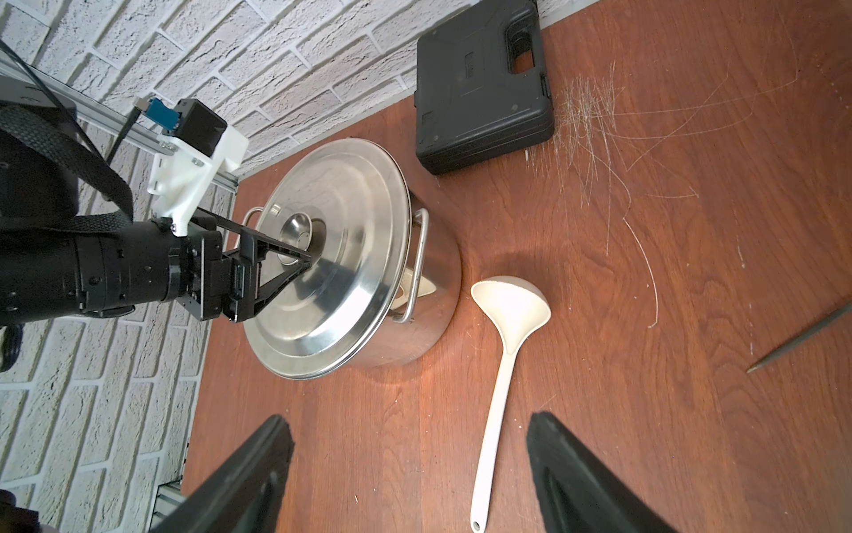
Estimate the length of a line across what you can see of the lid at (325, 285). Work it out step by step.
True size ≈ 25.0 cm
Endpoints: (313, 376), (346, 139)
Size in the image = √((346 − 313)² + (376 − 139)²) = 239 px
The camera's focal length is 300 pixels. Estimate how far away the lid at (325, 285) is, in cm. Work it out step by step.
Distance from the camera = focal length × true size ÷ size in the image = 300 × 25.0 ÷ 239 = 31.4 cm
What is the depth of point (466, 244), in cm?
42.9
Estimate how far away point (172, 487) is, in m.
0.638
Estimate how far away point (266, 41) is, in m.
0.515
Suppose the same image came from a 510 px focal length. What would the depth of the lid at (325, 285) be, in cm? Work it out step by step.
Distance from the camera = focal length × true size ÷ size in the image = 510 × 25.0 ÷ 239 = 53.3 cm
